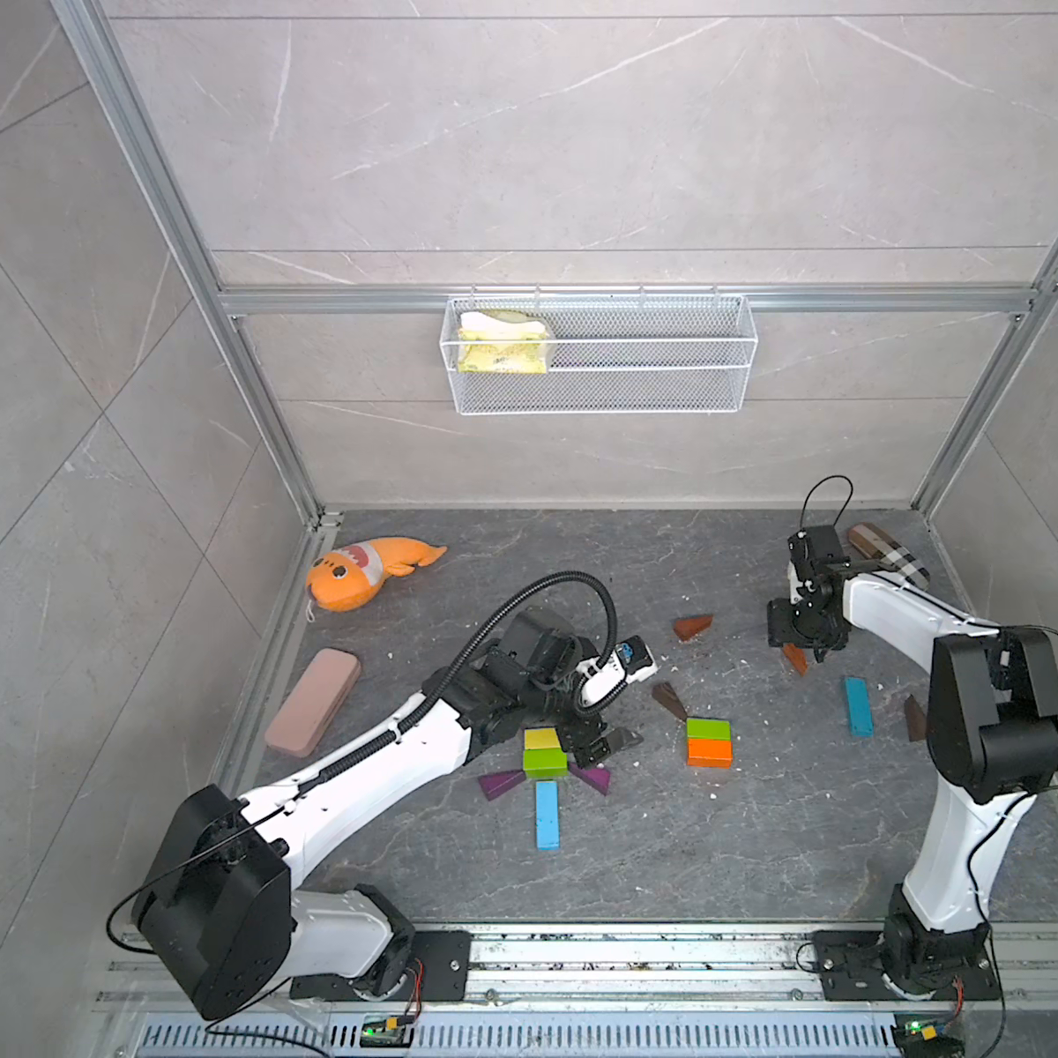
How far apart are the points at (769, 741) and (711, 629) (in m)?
0.201
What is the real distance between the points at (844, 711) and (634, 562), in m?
0.419
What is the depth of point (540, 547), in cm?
117.7
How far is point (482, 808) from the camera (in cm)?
87.5
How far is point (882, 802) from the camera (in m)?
0.877
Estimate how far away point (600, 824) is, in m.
0.858
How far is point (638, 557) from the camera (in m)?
1.159
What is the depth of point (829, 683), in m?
0.996
